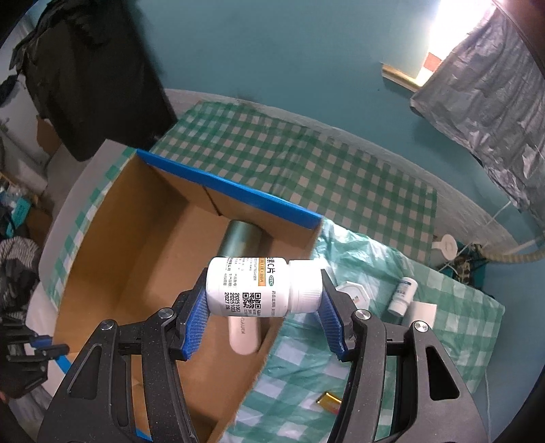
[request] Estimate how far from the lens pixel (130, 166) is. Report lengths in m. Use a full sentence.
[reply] The distance between the lens and pixel (130, 166) is 0.207 metres.
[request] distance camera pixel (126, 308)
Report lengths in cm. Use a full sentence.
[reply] Pixel (126, 308) sits 24.7 centimetres from the camera.
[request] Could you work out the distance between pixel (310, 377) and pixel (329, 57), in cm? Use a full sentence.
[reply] The distance from pixel (310, 377) to pixel (329, 57) is 73.7 centimetres.
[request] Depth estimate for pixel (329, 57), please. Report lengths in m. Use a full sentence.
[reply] From where the picture was taken, pixel (329, 57) is about 0.458 metres away.
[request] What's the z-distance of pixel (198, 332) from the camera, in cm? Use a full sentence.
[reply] Relative to the camera, pixel (198, 332) sits at a depth of 7.8 centimetres.
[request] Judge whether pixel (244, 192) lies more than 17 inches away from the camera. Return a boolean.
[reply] False
